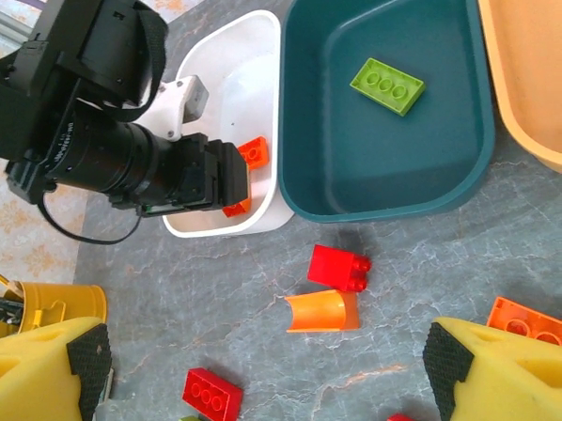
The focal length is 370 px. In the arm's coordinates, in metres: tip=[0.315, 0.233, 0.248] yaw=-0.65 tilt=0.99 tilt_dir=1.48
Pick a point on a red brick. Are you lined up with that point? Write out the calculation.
Red brick: at (338, 268)
Where the gripper would land, going straight down: (469, 326)
Offset right in the picture: about -0.084 m
Offset up in the picture: about 0.045 m
Picture right, in the arm's axes = (cos(yaw), sin(yaw)) = (cos(-0.65), sin(-0.65)) = (0.796, -0.605)
Picture up, in the arm's axes = (-sin(yaw), cos(yaw)) = (0.605, 0.796)
Move = offset right * picture right + offset up * picture up = -0.084 * (0.796, -0.605) + 0.045 * (0.605, 0.796) = (-0.040, 0.087) m
New position = tip + move = (0.315, 0.233) + (-0.040, 0.087) = (0.275, 0.320) m
Distance to move = sqrt((-0.040)^2 + 0.087^2) = 0.096 m
Lined up (within 0.02 m)? 0.096 >= 0.02, so no
